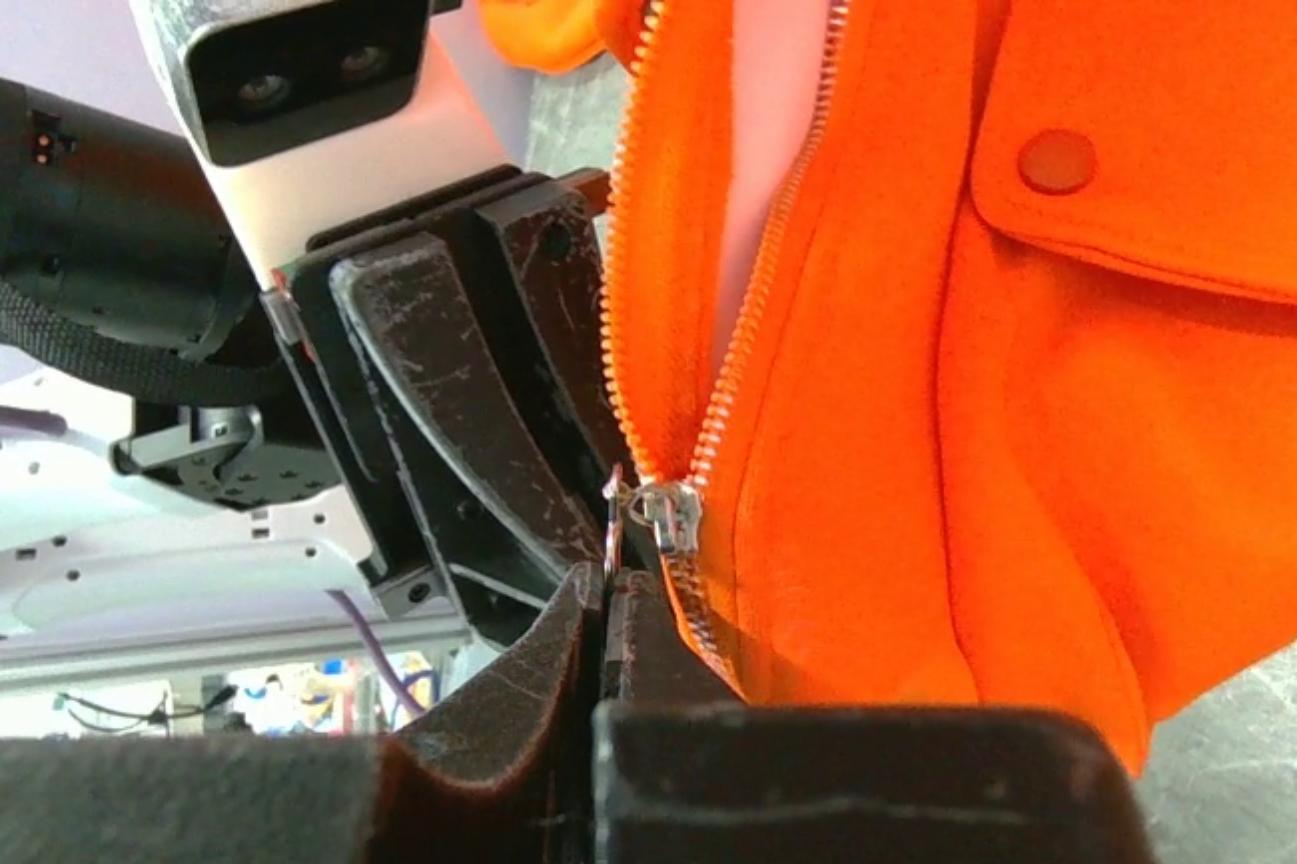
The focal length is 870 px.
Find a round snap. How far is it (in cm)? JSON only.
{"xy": [1058, 162], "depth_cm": 15.7}
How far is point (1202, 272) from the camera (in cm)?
14.8
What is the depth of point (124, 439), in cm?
29.7
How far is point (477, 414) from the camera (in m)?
0.17
